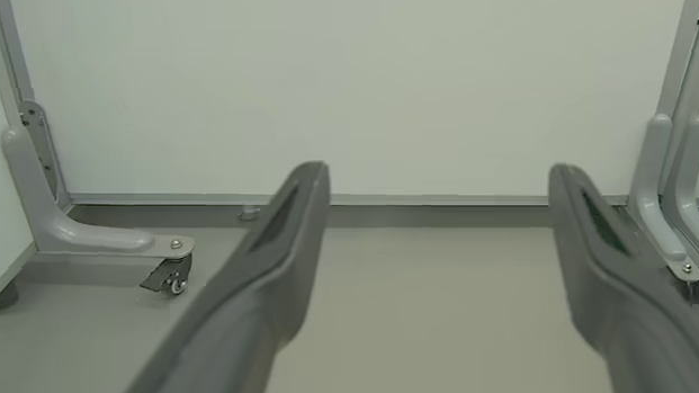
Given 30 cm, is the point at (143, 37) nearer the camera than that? No.
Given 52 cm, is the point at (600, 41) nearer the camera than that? No.
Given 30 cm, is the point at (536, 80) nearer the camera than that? No.
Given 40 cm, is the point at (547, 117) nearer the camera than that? No.
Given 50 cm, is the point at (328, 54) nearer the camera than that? No.
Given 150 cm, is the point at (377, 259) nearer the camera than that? Yes.
